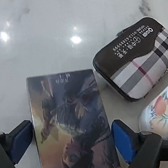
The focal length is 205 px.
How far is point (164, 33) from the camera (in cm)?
21.3
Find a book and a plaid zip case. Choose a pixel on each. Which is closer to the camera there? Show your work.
Book: at (71, 122), depth ≈ 14.1 cm
Plaid zip case: at (138, 66), depth ≈ 18.4 cm
Depths: 14.1 < 18.4
Closer to the camera: book
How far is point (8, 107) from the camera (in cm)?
17.2
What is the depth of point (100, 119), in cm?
14.4
